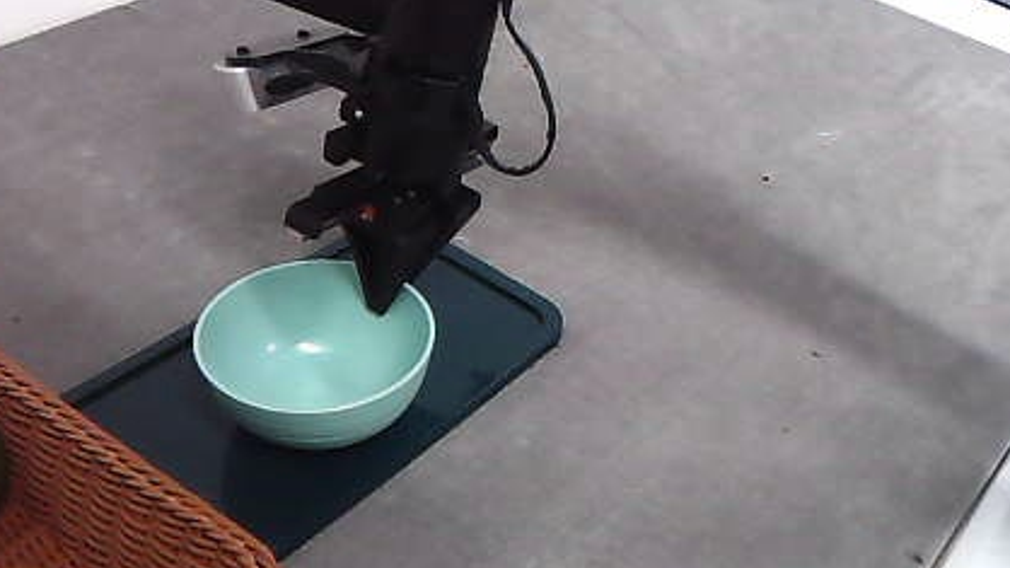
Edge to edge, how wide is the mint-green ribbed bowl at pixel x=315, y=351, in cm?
12.1 cm
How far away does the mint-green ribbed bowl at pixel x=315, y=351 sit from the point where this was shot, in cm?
62.7 cm
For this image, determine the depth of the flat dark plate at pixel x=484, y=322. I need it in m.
0.681 m
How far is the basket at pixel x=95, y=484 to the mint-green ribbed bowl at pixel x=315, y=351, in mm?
156 mm
